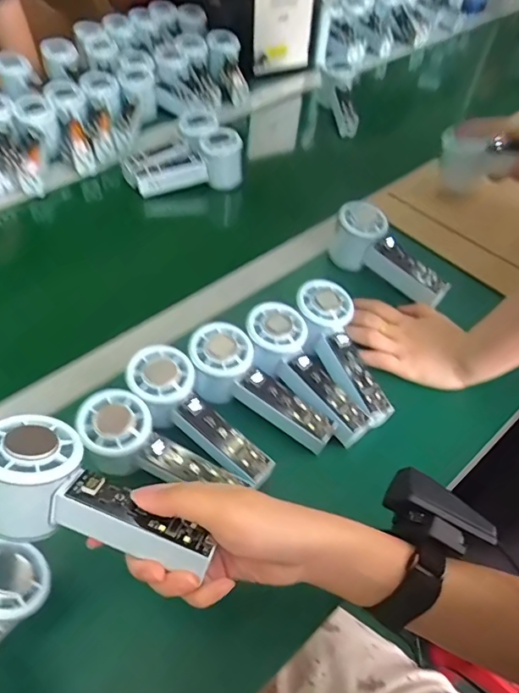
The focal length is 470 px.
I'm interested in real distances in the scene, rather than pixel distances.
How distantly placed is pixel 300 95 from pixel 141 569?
0.979 metres

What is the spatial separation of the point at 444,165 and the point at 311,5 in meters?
0.427

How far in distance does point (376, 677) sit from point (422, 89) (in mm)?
1383

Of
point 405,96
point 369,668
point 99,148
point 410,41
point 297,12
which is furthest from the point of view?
point 405,96

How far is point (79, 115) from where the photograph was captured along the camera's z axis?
720mm

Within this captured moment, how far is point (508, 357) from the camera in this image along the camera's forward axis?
17.76 inches

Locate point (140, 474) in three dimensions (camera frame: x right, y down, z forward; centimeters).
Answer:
(-10.3, 11.2, 39.2)

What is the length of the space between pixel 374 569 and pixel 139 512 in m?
0.150

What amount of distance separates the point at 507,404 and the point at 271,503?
15.47 inches

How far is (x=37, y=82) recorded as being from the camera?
2.601 ft

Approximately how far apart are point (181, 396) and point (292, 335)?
0.122m

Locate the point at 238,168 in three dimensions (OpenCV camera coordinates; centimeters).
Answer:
(-3.1, -24.1, 68.6)

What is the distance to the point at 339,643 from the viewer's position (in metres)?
0.442

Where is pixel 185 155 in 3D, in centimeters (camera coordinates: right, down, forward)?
(-10.3, -25.9, 68.7)

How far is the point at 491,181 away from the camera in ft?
2.313

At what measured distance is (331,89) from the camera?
0.849 metres

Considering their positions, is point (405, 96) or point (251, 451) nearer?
point (251, 451)

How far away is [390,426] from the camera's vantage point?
23.74 inches

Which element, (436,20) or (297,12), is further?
(436,20)

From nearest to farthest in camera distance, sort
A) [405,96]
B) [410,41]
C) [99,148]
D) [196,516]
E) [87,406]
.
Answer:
[196,516], [87,406], [99,148], [410,41], [405,96]

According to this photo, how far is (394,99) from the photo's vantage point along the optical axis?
1287mm

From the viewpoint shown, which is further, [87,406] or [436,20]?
[436,20]

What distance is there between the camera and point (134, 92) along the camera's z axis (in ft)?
2.549
